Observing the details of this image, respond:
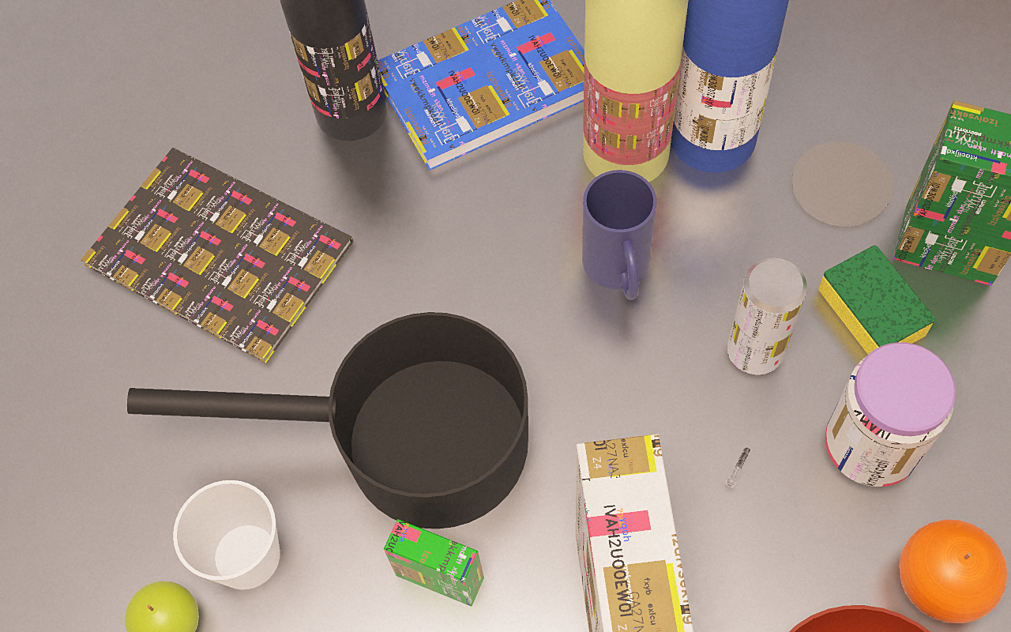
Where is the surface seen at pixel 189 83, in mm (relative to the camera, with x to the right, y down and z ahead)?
(-338, -249, 1354)

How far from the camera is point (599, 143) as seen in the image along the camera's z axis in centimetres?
122.2

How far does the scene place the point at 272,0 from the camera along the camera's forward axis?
1.401 m

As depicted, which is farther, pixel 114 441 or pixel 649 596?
pixel 114 441

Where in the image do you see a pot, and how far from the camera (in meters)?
[404,417], 1.165 meters

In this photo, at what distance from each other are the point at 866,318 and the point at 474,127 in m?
0.432

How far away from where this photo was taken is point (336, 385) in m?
1.085

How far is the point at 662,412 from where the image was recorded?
115.9 centimetres

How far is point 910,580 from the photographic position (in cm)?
102.9

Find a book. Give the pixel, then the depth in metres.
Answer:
[484,79], 1.315 metres

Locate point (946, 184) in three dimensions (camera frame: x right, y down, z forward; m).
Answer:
(0.381, -0.114, 1.091)

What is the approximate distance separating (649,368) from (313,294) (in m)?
0.333

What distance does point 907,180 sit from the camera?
125.9cm

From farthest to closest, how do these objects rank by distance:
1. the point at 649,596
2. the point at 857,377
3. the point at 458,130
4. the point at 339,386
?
the point at 458,130
the point at 339,386
the point at 857,377
the point at 649,596

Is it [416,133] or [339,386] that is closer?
[339,386]

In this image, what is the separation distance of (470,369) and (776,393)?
284 mm

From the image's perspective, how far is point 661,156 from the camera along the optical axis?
4.090ft

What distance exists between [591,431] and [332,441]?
0.778ft

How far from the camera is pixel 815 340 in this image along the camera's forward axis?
1.185 meters
